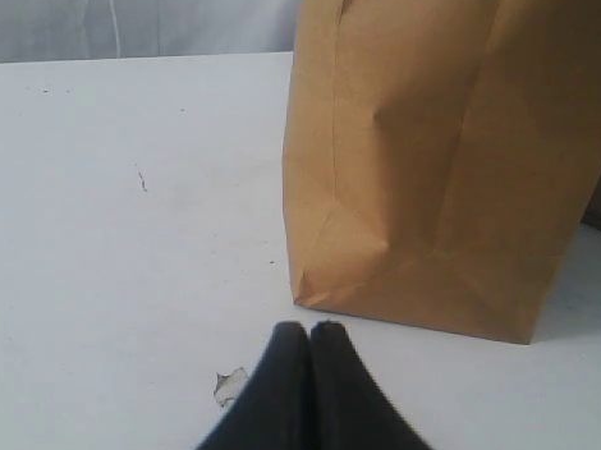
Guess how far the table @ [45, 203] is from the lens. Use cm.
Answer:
45.6
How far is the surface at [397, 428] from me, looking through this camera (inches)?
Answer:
3.2
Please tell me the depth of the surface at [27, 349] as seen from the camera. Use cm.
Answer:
34.2
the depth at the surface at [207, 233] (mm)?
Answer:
444
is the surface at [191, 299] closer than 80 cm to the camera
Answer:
yes
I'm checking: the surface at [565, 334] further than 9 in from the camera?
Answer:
yes
